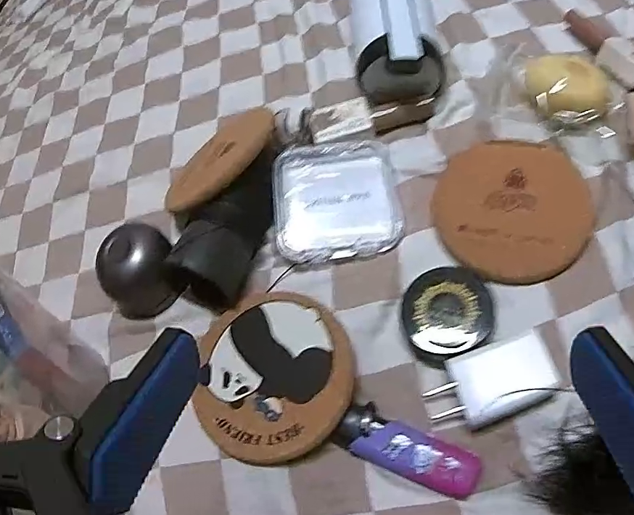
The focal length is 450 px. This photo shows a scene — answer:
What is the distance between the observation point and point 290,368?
0.226m

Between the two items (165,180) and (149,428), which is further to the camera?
(165,180)

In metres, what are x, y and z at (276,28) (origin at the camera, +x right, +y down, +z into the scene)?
(-0.043, -0.207, 0.370)

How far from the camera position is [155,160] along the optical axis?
33.6 centimetres

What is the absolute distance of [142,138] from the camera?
0.350 metres

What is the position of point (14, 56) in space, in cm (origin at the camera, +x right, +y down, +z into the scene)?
(-43.9, -25.7, 47.4)

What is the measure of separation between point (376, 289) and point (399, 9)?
0.186m

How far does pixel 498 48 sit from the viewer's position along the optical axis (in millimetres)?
293

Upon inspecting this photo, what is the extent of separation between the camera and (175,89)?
14.46 inches

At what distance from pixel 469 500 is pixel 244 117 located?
0.274m

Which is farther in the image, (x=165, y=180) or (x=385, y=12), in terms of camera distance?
(x=165, y=180)

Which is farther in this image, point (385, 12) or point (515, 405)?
point (385, 12)

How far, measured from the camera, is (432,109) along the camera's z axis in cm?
28.3

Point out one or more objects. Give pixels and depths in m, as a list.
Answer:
- panda cork coaster (273, 372): 0.228 m
- round cork coaster (513, 209): 0.235 m
- foil tray (335, 200): 0.267 m
- white charger plug (494, 378): 0.186 m
- purple lighter (418, 454): 0.192 m

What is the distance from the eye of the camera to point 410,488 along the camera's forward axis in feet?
0.634

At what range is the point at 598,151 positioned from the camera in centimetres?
23.4

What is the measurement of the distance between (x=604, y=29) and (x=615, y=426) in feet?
1.132

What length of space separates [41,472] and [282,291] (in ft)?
0.631
